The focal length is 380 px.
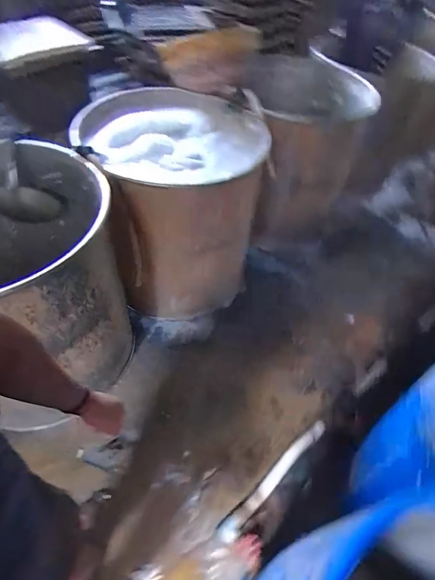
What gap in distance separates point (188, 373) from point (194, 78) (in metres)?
1.42

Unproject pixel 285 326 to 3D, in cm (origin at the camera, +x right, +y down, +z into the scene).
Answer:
(37.8, 20.2, 211.6)

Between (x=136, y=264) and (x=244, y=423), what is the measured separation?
33.73 inches

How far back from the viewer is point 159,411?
1670mm

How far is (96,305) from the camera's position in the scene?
134.5cm

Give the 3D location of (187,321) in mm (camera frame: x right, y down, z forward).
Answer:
(-153, 162, 1960)

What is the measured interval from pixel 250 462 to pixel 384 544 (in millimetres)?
642

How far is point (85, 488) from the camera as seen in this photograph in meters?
1.40

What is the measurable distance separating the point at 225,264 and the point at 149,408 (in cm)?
76.1

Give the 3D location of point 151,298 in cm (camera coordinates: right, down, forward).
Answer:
(-32.3, 4.1, 185.5)

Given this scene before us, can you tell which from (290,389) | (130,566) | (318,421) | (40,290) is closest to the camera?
(40,290)

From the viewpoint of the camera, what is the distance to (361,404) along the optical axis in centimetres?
188.9

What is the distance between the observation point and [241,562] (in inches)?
49.31

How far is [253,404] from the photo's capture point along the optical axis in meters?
1.79

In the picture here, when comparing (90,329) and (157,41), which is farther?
(157,41)

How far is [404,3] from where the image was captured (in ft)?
7.22

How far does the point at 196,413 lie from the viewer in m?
1.72

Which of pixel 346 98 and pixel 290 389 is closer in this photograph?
pixel 290 389

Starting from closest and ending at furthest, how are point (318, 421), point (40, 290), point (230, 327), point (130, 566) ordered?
point (40, 290)
point (130, 566)
point (318, 421)
point (230, 327)

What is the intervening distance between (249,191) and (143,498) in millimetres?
1270

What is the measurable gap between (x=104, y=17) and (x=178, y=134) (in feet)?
4.19

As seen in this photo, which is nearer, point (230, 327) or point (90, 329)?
point (90, 329)

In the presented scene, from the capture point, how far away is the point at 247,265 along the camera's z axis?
218.4cm
